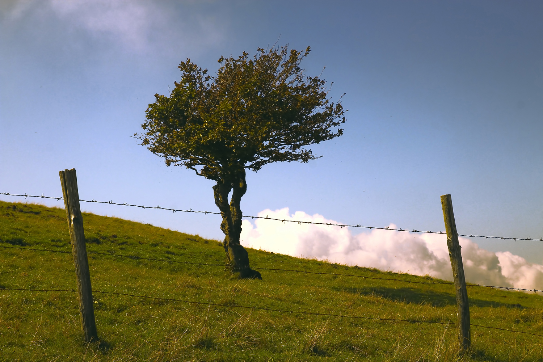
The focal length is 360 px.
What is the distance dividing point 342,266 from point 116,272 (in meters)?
22.2

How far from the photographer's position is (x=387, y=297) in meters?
22.0

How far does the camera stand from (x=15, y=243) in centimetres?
2480

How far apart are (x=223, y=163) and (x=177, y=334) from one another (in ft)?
53.4

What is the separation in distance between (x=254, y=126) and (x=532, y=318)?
60.0 ft

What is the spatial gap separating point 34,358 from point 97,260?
56.5ft

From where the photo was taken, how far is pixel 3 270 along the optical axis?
17781mm

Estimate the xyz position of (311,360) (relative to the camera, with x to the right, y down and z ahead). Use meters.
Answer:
(0.94, 4.21, 8.53)

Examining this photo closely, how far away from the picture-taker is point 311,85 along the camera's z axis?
1010 inches

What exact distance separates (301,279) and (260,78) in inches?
558

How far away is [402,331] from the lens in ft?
35.5

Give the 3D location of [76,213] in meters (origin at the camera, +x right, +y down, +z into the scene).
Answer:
(-4.19, 0.69, 7.80)

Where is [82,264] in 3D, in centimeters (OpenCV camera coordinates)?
(-409, 181, 784)

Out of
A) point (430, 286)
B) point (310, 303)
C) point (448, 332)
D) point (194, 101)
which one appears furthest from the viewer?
point (430, 286)

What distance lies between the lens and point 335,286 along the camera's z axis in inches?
918

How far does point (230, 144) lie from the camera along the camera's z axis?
905 inches

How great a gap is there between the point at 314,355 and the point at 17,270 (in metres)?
16.7

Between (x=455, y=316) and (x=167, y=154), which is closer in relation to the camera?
(x=455, y=316)

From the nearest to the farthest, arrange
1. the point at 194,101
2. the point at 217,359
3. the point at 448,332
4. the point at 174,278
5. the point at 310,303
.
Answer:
1. the point at 217,359
2. the point at 448,332
3. the point at 310,303
4. the point at 174,278
5. the point at 194,101

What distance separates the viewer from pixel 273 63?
25.3 metres

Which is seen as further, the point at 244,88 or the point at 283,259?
the point at 283,259

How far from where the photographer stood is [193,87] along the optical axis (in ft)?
79.8

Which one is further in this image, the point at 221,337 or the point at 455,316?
the point at 455,316
